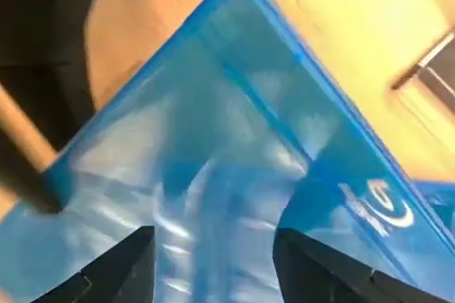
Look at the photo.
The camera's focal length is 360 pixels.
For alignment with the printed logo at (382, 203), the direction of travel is right.
